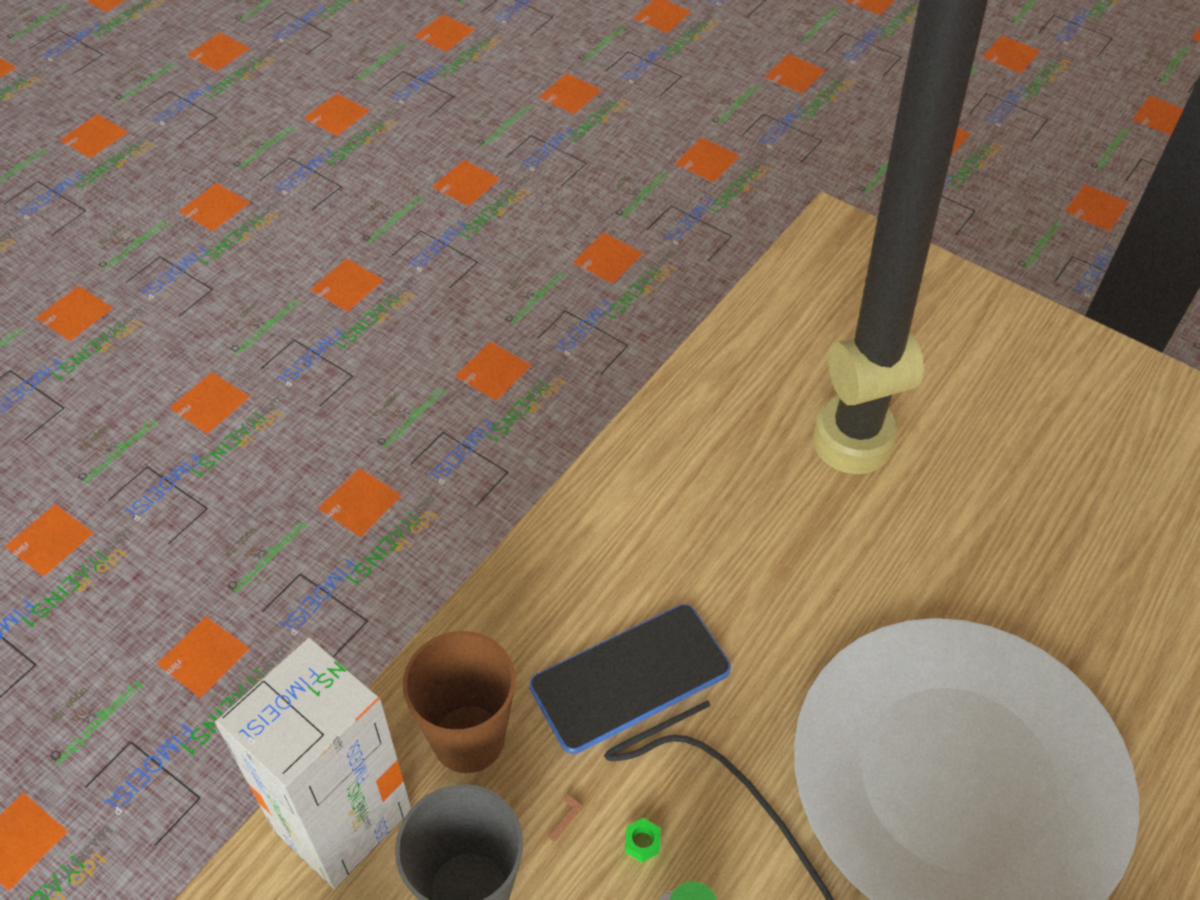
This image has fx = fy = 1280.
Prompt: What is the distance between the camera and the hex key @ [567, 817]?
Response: The camera is 0.96 m from the hex key @ [567, 817].

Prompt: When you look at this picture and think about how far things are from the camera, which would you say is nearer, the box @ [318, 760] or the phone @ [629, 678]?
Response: The box is closer.

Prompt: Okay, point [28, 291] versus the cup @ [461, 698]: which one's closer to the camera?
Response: That's the cup @ [461, 698].

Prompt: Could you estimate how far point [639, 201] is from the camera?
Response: The depth is 2.38 m.

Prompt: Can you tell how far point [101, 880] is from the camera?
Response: Approximately 1.62 m.

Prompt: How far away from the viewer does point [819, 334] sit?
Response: The camera is 1.26 m from point [819, 334].

